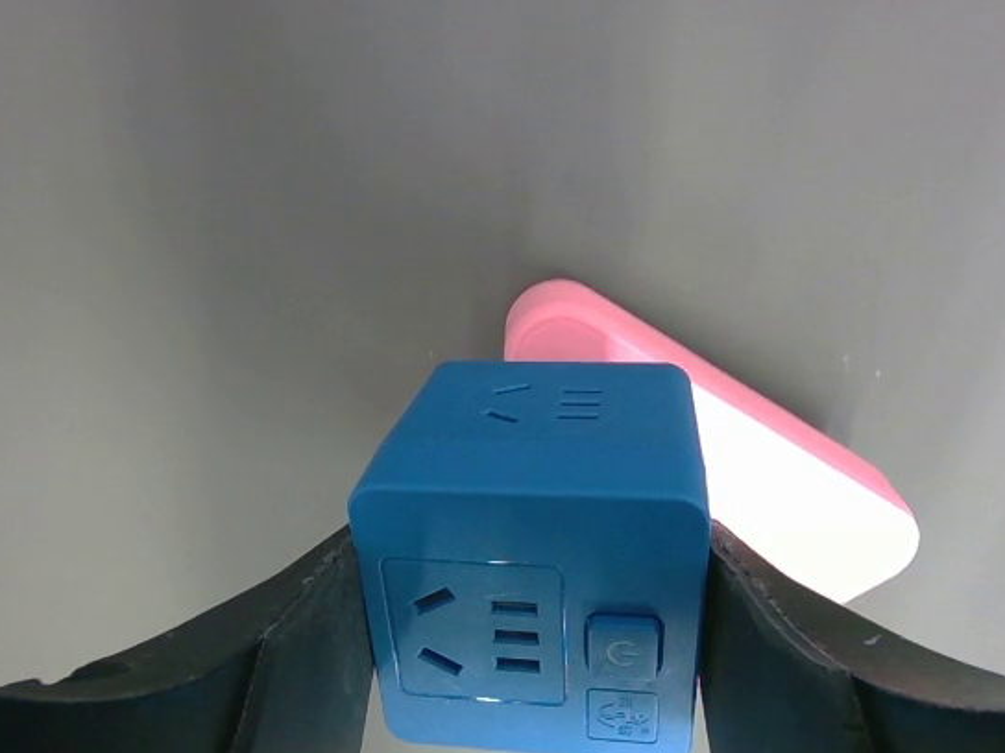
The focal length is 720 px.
**Question:** After rotating this photo by 180 degrees, is the blue adapter to the left or right of the pink socket block seen at 823,515?
**Answer:** right

**Question:** True or false: from the camera, it is false that the blue adapter is left of the pink socket block seen at 823,515?
**Answer:** false

**Question:** Would a depth camera at this viewpoint give the pink socket block seen at 823,515 a lesser depth reading than the blue adapter?
**Answer:** no

**Question:** To touch the pink socket block seen at 823,515, would the camera have to travel farther than the blue adapter is from it?
**Answer:** yes

